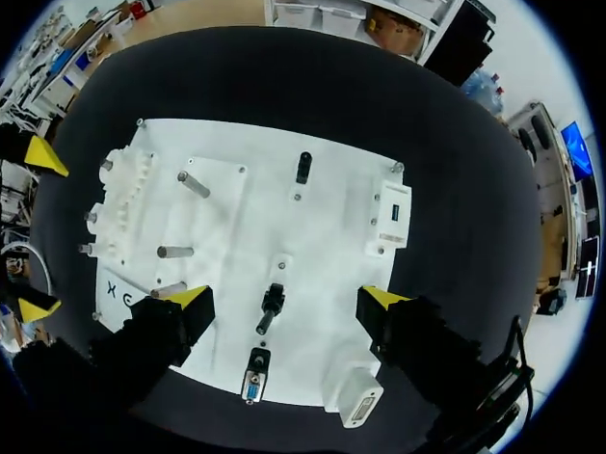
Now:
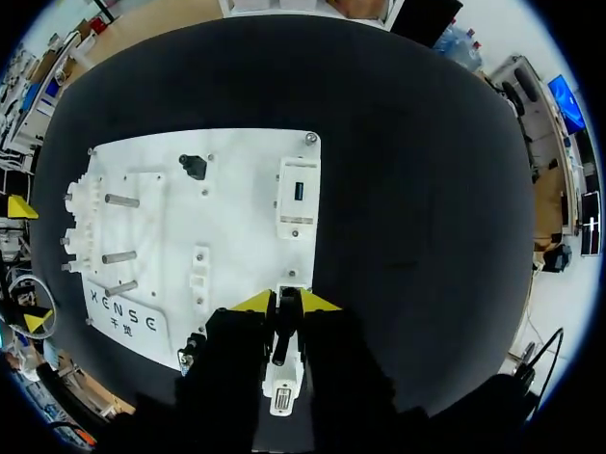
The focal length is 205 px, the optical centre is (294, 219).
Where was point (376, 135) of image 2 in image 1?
[438, 173]
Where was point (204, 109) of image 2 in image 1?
[292, 113]
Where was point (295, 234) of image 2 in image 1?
[381, 252]
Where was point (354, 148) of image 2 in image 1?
[423, 182]
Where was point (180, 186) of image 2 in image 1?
[266, 185]
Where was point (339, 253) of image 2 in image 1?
[406, 272]
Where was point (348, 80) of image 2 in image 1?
[418, 120]
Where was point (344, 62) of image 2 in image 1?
[414, 101]
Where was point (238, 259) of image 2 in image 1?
[323, 270]
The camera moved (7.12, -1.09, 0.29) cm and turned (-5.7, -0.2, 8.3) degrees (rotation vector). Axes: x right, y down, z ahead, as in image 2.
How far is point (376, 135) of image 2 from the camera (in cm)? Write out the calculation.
In image 1: (438, 173)
Lens distortion: too large to triangulate
Depth by eye ≈ 16.8 cm
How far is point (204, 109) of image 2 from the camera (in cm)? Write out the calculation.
In image 1: (292, 113)
Lens distortion: too large to triangulate
Depth by eye ≈ 16.8 cm
